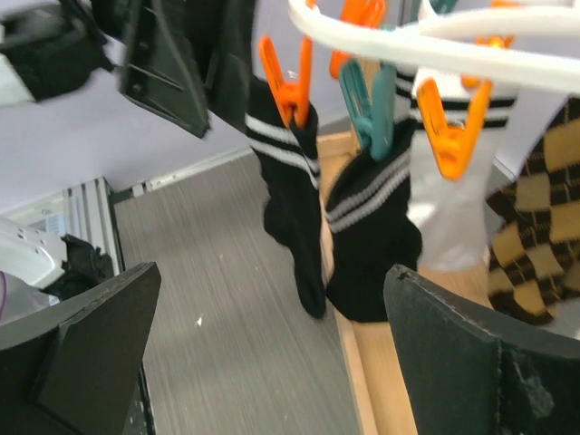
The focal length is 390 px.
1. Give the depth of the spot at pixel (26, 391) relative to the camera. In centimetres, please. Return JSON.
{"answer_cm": 6.9}
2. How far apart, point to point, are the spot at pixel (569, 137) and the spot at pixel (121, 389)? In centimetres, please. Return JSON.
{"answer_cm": 33.8}
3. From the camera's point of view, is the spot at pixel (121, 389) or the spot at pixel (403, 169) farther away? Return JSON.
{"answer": "spot at pixel (403, 169)"}
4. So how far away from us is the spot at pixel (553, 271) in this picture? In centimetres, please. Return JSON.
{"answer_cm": 38.3}
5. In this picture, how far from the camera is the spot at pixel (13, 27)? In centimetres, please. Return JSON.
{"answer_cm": 31.6}
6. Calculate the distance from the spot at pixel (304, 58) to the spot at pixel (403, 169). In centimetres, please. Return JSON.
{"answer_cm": 9.0}
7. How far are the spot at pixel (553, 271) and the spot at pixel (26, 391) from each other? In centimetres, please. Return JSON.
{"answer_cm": 43.6}
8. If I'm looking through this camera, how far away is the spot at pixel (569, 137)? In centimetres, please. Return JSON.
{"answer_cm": 29.9}
